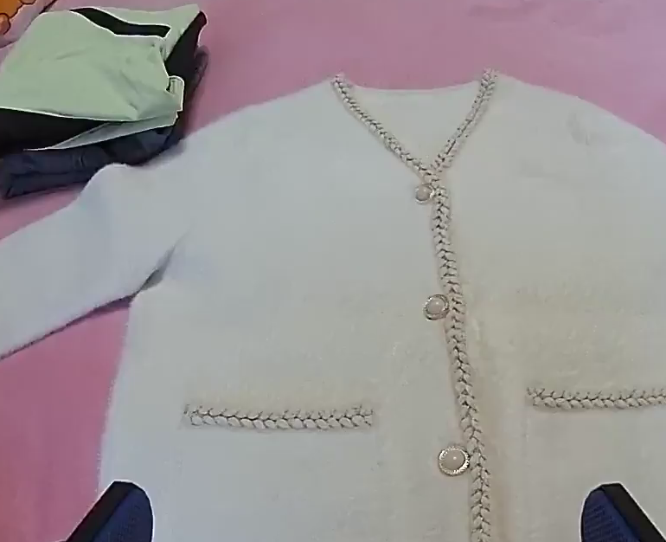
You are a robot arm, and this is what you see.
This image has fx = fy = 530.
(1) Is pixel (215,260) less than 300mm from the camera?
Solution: No.
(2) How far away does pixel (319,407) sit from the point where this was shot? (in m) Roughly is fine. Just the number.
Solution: 0.37
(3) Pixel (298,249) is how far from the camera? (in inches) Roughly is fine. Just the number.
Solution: 19
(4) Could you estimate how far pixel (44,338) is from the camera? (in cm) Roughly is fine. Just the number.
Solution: 48
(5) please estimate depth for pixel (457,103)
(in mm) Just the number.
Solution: 594
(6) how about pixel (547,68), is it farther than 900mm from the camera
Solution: No.
